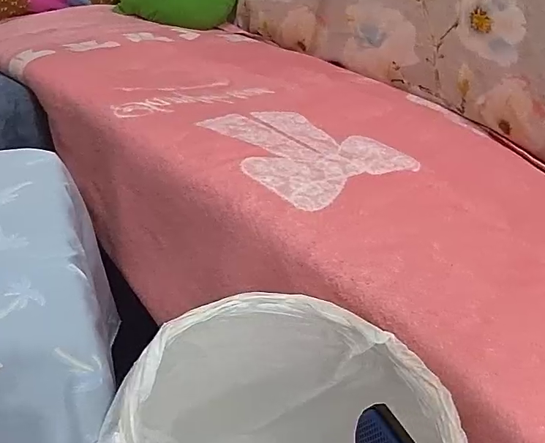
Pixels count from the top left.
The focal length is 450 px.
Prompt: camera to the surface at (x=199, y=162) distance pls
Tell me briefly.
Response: Around 19.0 inches.

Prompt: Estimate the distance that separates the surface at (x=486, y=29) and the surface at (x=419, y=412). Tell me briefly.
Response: 30.9 inches or so.

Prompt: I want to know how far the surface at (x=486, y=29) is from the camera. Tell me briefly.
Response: About 31.1 inches from the camera.

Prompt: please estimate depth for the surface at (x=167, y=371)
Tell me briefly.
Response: Close to 12.2 inches.

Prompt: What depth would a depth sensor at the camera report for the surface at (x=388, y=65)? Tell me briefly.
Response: I'd estimate 39.3 inches.

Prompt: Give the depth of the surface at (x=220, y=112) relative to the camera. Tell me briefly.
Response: Looks like 24.3 inches.

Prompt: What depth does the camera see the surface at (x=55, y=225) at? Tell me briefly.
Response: It's 15.9 inches away.

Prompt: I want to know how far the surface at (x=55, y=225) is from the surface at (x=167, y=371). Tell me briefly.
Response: 7.7 inches

